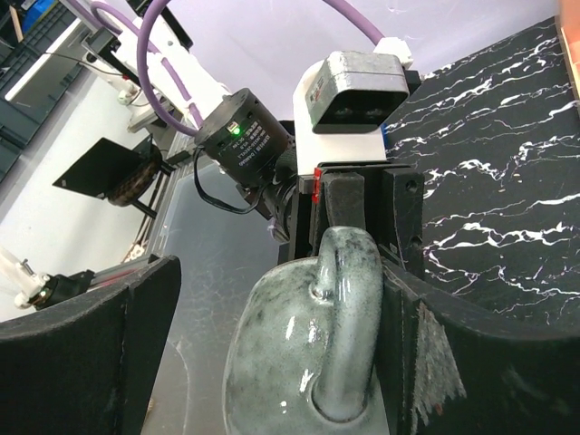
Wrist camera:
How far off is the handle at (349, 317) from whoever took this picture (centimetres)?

11.0

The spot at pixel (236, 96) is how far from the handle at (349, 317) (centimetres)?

19.5

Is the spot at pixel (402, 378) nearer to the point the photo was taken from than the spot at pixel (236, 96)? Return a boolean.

true

